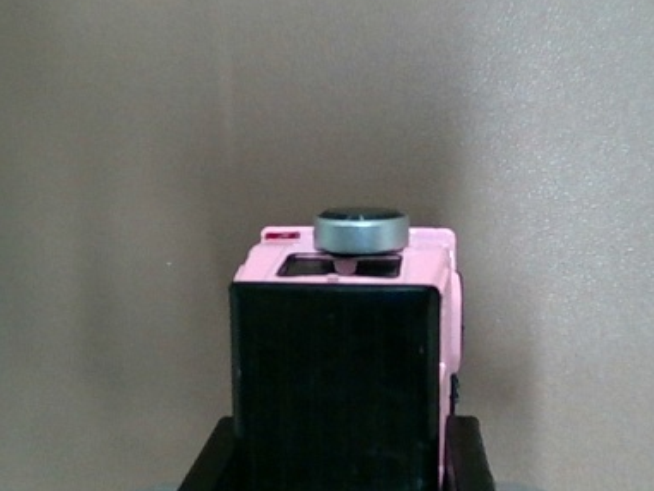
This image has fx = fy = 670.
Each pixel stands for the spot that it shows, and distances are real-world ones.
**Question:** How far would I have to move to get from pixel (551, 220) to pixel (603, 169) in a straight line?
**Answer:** 18 millimetres

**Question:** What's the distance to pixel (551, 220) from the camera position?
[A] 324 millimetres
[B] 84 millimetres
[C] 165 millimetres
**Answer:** C

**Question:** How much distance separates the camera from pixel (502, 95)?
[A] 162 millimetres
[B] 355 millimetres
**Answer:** A

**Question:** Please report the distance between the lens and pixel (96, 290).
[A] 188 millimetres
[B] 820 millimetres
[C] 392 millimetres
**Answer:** A

